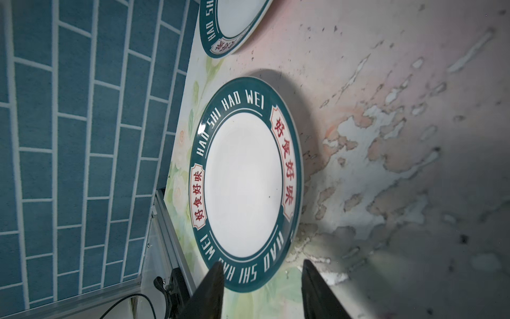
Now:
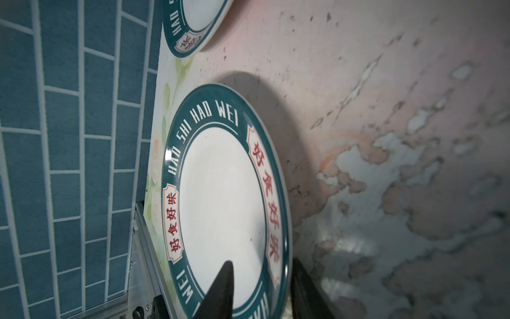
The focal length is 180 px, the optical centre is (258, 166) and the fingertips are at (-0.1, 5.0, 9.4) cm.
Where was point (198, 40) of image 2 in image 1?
[232, 44]
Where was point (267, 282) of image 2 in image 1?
[282, 223]
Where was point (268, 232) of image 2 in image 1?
[284, 185]
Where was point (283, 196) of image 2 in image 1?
[298, 154]
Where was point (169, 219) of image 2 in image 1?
[195, 193]
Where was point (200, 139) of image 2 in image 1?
[228, 124]
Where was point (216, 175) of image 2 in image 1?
[240, 152]
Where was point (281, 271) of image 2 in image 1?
[294, 208]
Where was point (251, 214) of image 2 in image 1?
[269, 176]
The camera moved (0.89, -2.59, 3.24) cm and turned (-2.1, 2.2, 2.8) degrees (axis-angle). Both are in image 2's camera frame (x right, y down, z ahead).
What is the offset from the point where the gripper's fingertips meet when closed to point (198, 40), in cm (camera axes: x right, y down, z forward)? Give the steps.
Match in image 1: (232, 44)
Lens distortion: small
Without the rotation = (232, 44) rotated by (2.1, -2.2, -2.8) degrees = (218, 35)
Disparity in x = 218 - 198 = 20 px
Pixels from centre = 218 - 258 = -40 px
Depth = (focal length × move right - pixels from centre × move ahead) / disparity = (180 × 0.89 - (-40) × 3.24) / 20 = (160.2 - (-129.6)) / 20 = 289.8 / 20 = 14.5 cm
Right of the camera ≈ -4.9 cm
Down from the camera ≈ -9.5 cm
Offset = (right, down, depth) - fingertips = (-4.9, -9.5, 14.5) - (-0.1, 5.0, 9.4) = (-4.8, -14.5, 5.1) cm
Is that point where the fingertips would close? no
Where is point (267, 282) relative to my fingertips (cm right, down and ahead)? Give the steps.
Match in image 1: (282, 223)
Lens distortion: small
Without the rotation = (282, 223) rotated by (2.1, -2.2, -2.8) degrees = (277, 215)
Disparity in y = 215 - 282 = -67 px
Pixels from centre = 215 - 166 = 49 px
Depth = (focal length × move down - pixels from centre × move ahead) / disparity = (180 × (-2.59) - 49 × 3.24) / (-67) = (-466.2 - 158.76) / (-67) = -624.96 / (-67) = 9.3 cm
Right of the camera ≈ 0.4 cm
Down from the camera ≈ 5.6 cm
Offset = (right, down, depth) - fingertips = (0.4, 5.6, 9.3) - (-0.1, 5.0, 9.4) = (0.5, 0.6, -0.1) cm
Is that point where the fingertips would close? yes
